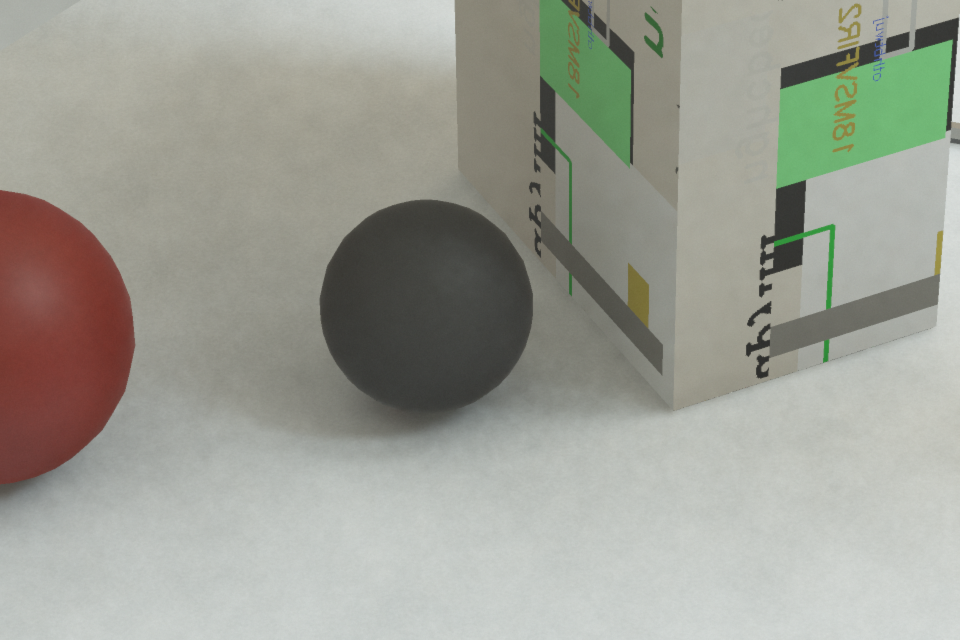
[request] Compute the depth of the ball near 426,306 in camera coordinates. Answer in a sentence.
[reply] I'd say 69.7 centimeters.
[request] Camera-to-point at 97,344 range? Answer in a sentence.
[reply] It's about 68.3 centimeters away.
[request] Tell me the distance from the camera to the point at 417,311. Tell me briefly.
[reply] Around 69.7 centimeters.
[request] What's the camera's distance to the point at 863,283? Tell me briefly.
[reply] 72.8 centimeters from the camera.
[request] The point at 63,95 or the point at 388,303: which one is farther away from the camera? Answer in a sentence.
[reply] I'd go with the point at 63,95.
